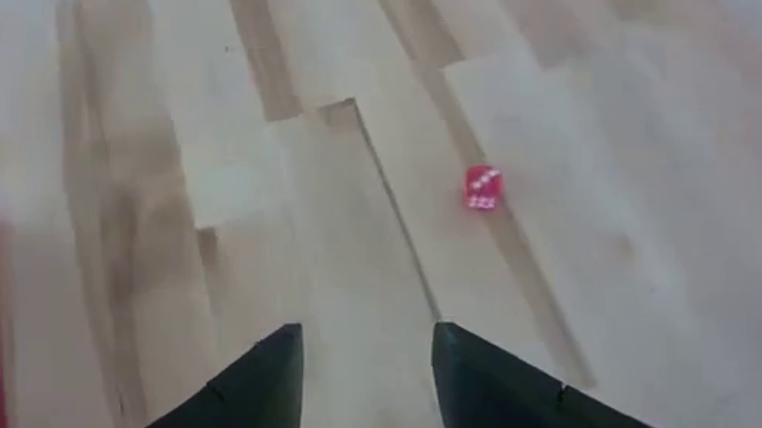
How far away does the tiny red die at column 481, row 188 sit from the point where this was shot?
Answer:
8 in, roughly.
